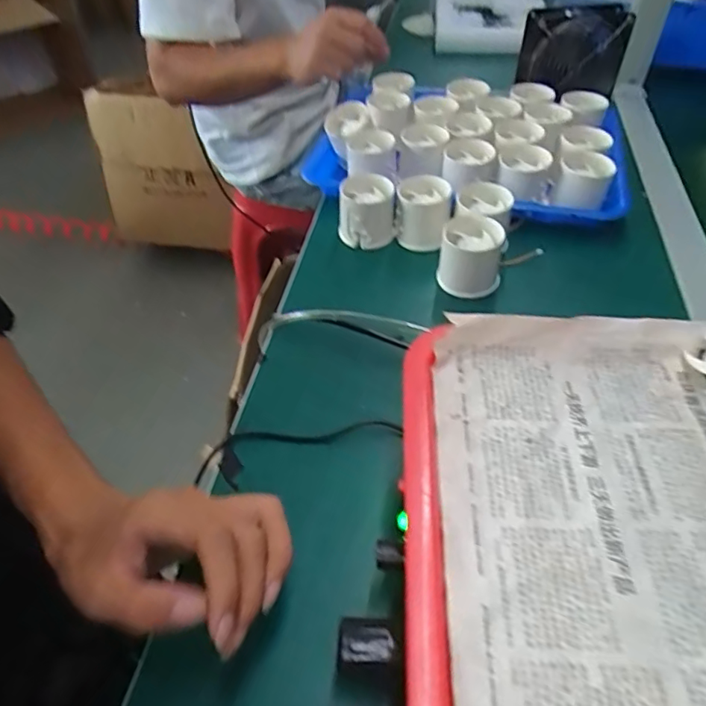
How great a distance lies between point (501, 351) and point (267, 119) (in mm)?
837

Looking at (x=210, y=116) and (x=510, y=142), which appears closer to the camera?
(x=510, y=142)

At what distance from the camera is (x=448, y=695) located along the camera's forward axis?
20.3cm

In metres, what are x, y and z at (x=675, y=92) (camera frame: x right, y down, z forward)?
(0.528, -0.426, 0.888)

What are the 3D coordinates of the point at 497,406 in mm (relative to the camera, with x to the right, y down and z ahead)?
(79, 29, 298)

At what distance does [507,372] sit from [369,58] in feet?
1.790

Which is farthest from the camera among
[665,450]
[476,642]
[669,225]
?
[669,225]

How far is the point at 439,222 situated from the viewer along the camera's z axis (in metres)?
0.501

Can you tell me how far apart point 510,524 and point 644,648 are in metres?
0.068

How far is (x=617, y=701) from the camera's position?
204 millimetres

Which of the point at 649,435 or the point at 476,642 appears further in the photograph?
the point at 649,435

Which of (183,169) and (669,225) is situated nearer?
(669,225)

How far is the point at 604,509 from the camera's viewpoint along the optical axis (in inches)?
10.09

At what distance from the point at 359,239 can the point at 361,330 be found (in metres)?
0.131

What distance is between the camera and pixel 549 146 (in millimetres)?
563

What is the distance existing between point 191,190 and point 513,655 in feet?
4.955

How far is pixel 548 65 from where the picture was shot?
72.1 centimetres

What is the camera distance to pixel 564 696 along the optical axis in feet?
0.678

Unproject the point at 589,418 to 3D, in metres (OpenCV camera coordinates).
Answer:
(0.127, 0.035, 0.292)

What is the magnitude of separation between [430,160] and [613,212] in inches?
7.49

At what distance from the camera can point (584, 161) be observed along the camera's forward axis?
0.551 m

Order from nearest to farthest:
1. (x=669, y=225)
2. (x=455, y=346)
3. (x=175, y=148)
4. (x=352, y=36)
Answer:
1. (x=455, y=346)
2. (x=669, y=225)
3. (x=352, y=36)
4. (x=175, y=148)

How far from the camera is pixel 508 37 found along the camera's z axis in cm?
85.7
